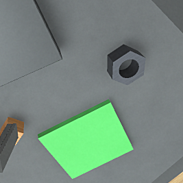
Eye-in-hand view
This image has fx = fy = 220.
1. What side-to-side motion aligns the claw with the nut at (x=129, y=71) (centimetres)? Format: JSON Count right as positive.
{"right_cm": 4.0}
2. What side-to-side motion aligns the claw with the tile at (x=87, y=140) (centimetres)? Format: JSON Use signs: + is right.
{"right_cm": -0.9}
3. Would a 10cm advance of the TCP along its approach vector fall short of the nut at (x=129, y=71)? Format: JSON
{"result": true}
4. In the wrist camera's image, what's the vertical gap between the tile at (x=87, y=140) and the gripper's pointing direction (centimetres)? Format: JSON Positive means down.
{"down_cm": 12.5}
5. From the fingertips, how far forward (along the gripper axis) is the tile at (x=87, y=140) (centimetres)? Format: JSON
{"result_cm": 14.6}
